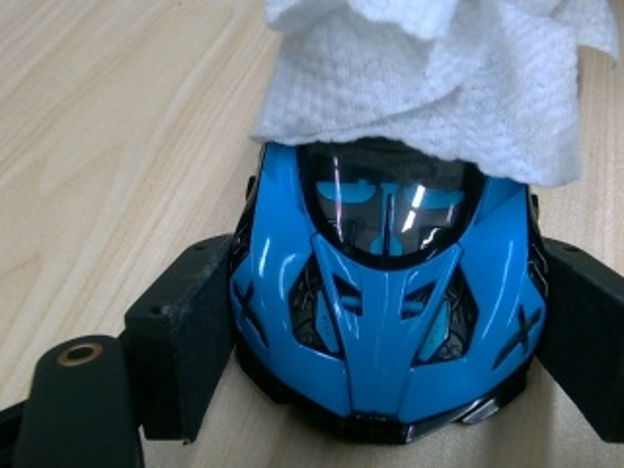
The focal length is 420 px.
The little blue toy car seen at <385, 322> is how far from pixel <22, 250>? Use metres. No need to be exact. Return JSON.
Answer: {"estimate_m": 0.11}
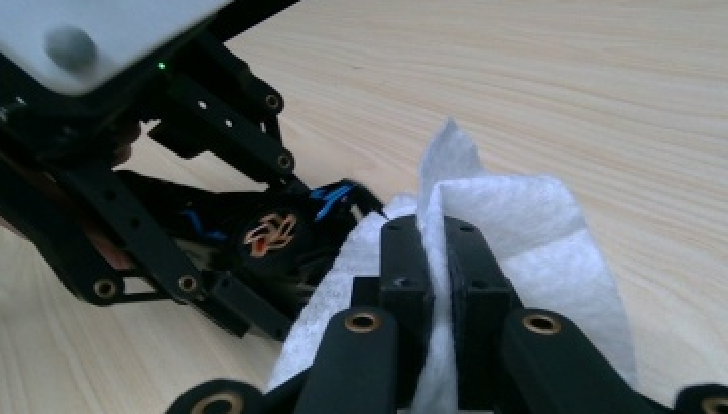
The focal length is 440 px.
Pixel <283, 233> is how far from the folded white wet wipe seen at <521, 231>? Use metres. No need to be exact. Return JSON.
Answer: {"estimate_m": 0.07}
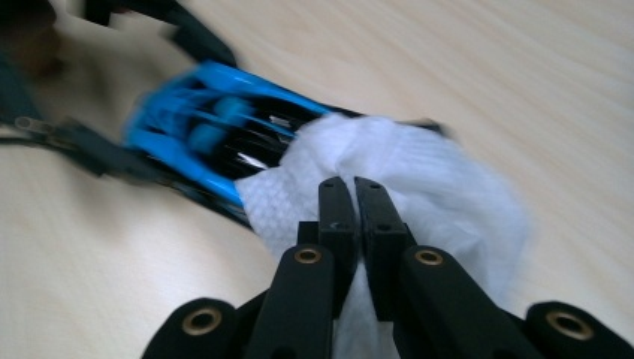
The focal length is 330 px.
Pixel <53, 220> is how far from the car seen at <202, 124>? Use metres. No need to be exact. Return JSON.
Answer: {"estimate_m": 0.09}
